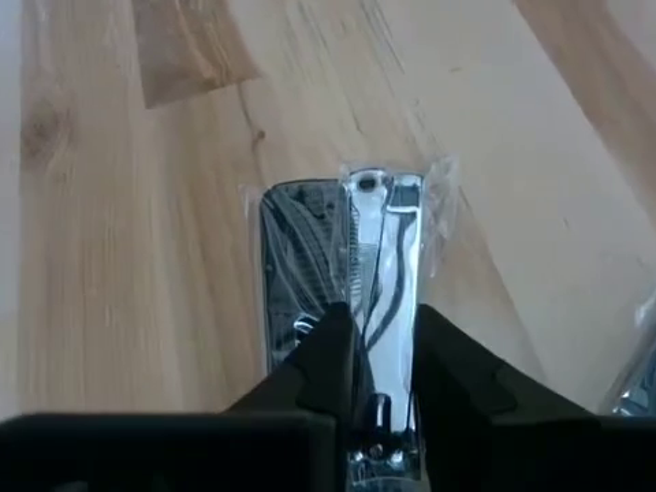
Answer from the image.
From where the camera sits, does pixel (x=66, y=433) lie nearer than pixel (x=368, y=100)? yes
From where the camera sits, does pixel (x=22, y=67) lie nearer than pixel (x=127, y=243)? no
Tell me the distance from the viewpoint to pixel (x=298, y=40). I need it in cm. About 11.9cm.
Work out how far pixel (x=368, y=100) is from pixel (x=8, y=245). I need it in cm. Close to 9.4cm.
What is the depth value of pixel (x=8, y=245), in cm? Maybe 10.8cm.
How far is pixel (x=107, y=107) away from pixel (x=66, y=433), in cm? The distance is about 10.5cm.
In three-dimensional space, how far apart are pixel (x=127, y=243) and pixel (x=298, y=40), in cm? roughly 6.9cm
